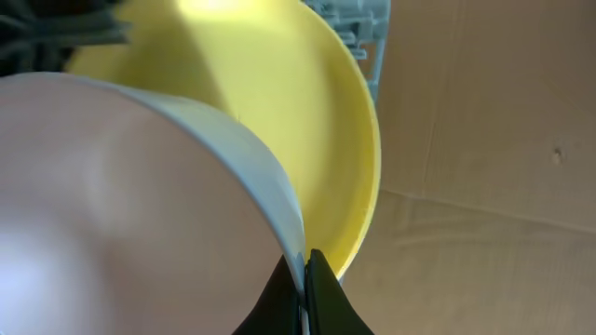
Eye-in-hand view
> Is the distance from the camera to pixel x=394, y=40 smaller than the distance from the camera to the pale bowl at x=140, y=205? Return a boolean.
False
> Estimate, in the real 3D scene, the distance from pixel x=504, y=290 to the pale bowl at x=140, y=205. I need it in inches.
23.8
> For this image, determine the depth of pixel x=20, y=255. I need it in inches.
4.8
